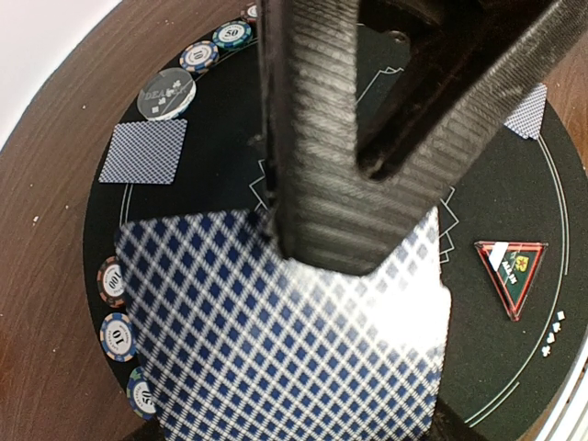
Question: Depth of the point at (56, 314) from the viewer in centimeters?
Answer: About 22.7 centimetres from the camera.

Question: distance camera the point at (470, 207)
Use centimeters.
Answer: It's roughly 21.7 centimetres from the lens.

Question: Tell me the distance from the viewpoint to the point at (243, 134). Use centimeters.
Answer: 24.5 centimetres, roughly.

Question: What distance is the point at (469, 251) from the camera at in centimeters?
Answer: Roughly 21.0 centimetres.

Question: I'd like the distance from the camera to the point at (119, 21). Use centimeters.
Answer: Maybe 31.1 centimetres.

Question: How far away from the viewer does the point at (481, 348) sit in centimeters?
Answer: About 19.3 centimetres.

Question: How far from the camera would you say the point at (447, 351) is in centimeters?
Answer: 19.6 centimetres, roughly.

